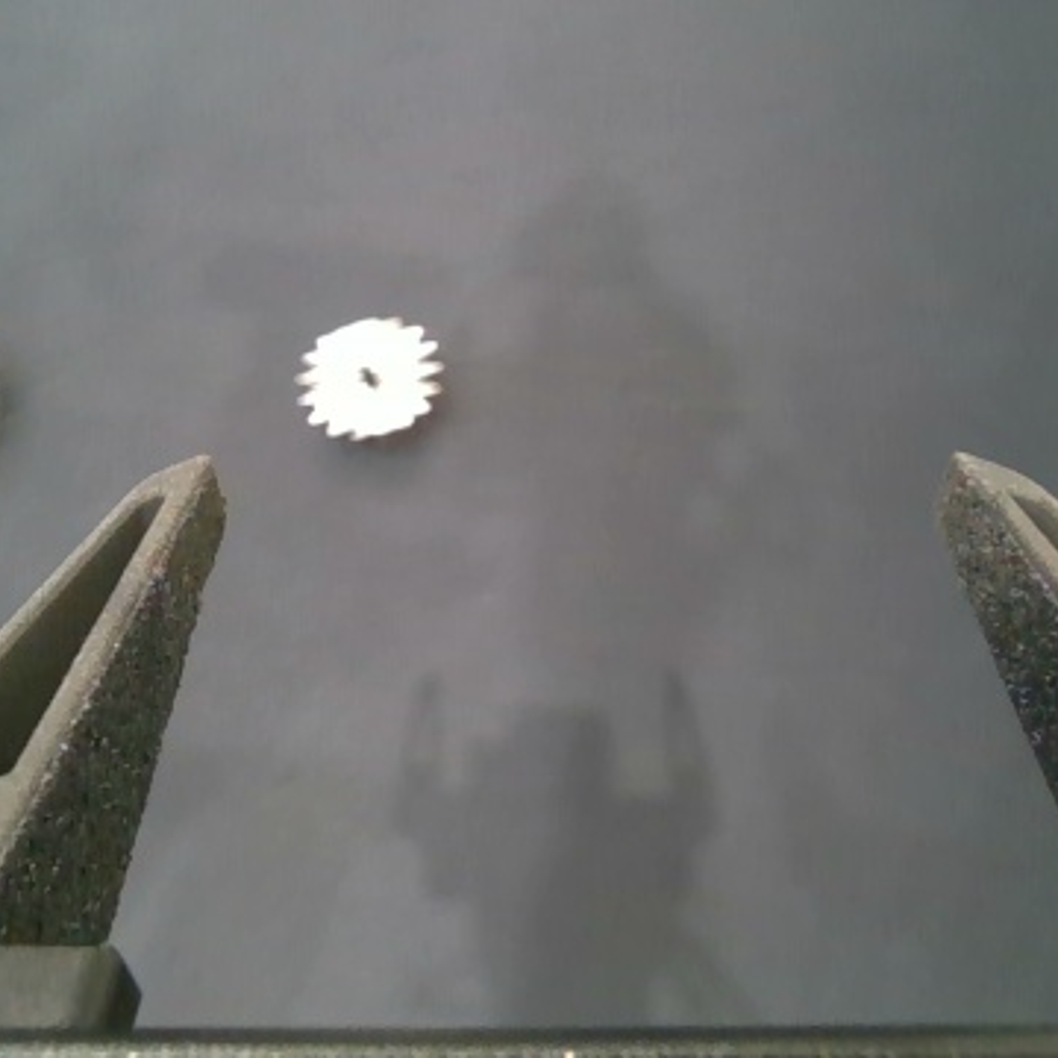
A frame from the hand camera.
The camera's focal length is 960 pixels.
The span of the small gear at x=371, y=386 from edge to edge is 2.3 in.
